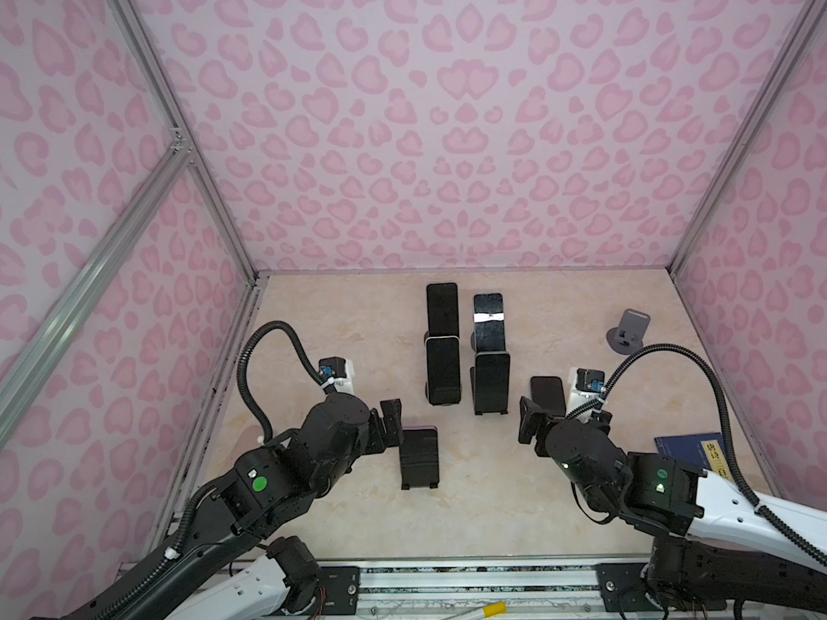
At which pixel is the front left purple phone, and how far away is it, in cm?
(417, 451), 80.4 cm
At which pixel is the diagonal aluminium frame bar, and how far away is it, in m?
(175, 157), 0.892 m
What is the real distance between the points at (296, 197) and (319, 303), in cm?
27.3
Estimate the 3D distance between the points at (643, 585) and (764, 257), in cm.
70.7
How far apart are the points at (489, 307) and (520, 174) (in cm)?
32.3
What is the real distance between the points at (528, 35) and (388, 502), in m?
0.92
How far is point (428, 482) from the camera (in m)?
0.85
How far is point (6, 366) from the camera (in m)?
0.57
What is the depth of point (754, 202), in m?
0.96
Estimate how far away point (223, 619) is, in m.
0.55
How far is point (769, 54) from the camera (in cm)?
85.1
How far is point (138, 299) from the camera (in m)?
0.83
